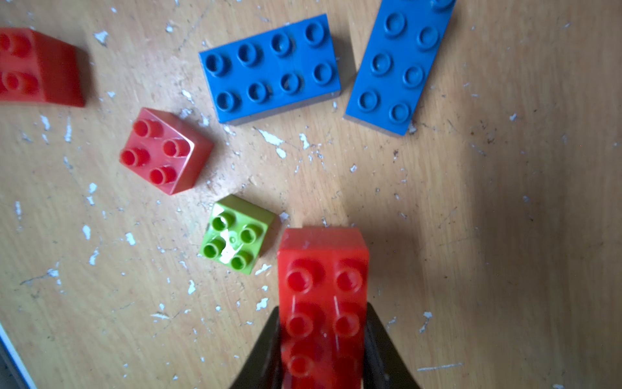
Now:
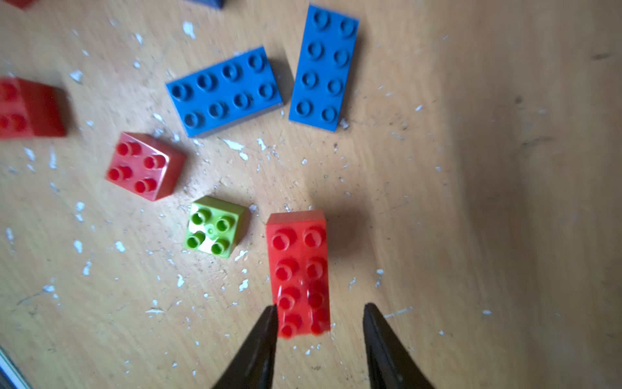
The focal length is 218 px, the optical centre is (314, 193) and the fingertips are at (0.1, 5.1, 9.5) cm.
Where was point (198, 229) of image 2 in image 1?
[219, 234]
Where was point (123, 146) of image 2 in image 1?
[142, 125]
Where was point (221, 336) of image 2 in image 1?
[229, 356]
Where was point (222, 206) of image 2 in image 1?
[248, 211]
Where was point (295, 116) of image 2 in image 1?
[356, 110]
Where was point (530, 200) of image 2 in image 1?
out of view
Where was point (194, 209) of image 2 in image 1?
[217, 211]
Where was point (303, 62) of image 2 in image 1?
[376, 39]
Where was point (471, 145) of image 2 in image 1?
[578, 174]
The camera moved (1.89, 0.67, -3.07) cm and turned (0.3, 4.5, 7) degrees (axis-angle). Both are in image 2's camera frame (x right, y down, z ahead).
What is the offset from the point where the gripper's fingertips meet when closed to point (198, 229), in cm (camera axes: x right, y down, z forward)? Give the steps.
In image 1: (219, 234)
Lens distortion: small
With the camera's turn undone = (219, 234) rotated by (-0.3, -4.5, -7) degrees = (204, 250)
Shift in y = 250 − 229 = 21 px
Pixels from centre = 250 − 193 = 57 px
Depth = (focal length × move down − pixels from centre × move ahead) ÷ shift = (218 × 0.67 − 57 × (-3.07)) ÷ 21 = (146.06 − (-174.99)) ÷ 21 = 321.05 ÷ 21 = 15.3 cm
Right of the camera = (x − centre x) × depth ÷ focal length = (198 − 314) × 15.3 ÷ 218 = -8.1 cm
Down from the camera = (y − centre y) × depth ÷ focal length = (229 − 193) × 15.3 ÷ 218 = 2.5 cm
Offset = (right, down, depth) − fingertips = (-8.1, 2.5, 15.3) − (0.1, 5.1, 9.5) = (-8.2, -2.6, 5.8) cm
If I closed now, would that point be between the fingertips? no
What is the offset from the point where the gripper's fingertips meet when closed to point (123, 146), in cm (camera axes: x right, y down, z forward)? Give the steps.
In image 1: (142, 125)
Lens distortion: small
With the camera's turn undone = (142, 125) rotated by (-0.3, -4.5, -7) degrees = (105, 146)
Shift in x = 105 − 123 = -18 px
Pixels from centre = 105 − 314 = -209 px
Depth = (focal length × move right − pixels from centre × move ahead) ÷ shift = (218 × 1.89 − (-209) × (-3.07)) ÷ (-18) = (412.02 − 641.63) ÷ (-18) = -229.61 ÷ (-18) = 12.8 cm
Right of the camera ≈ -11.3 cm
Down from the camera ≈ -2.5 cm
Offset = (right, down, depth) − fingertips = (-11.3, -2.5, 12.8) − (0.1, 5.1, 9.5) = (-11.4, -7.6, 3.3) cm
If I closed now, would that point be between the fingertips? no
